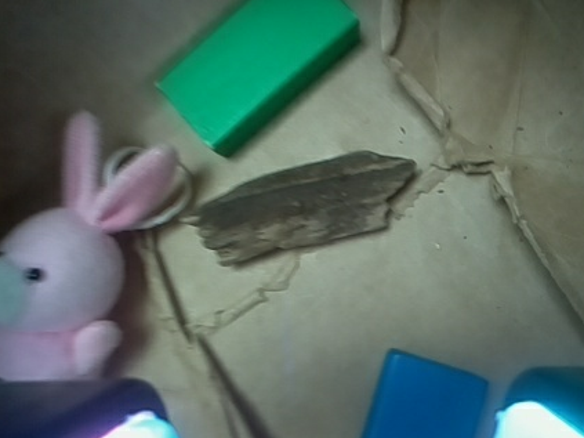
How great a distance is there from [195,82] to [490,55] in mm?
92

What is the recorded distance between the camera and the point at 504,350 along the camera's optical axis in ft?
0.436

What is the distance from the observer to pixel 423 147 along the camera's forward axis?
5.74 inches

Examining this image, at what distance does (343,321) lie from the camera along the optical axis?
0.469 feet

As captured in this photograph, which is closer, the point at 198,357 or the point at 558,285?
the point at 558,285

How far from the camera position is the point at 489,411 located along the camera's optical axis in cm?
12.9

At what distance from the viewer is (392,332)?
140 mm

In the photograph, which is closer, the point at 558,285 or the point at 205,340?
the point at 558,285

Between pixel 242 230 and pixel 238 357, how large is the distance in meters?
0.042

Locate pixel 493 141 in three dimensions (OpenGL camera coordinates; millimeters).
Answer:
(62, 24, -138)

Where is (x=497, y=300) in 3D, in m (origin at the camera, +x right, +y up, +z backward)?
(0.063, -0.025, -0.135)

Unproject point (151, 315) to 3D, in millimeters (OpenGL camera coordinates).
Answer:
(-47, -32, -151)

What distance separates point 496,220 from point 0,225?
0.542ft

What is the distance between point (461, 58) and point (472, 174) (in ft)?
0.117

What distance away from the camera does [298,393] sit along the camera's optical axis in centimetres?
14.1

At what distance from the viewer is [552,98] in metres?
0.138

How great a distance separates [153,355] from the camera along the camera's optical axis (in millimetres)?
149

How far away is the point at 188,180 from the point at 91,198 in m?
0.031

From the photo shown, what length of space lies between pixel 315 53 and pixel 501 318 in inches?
3.92

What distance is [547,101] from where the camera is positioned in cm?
13.9
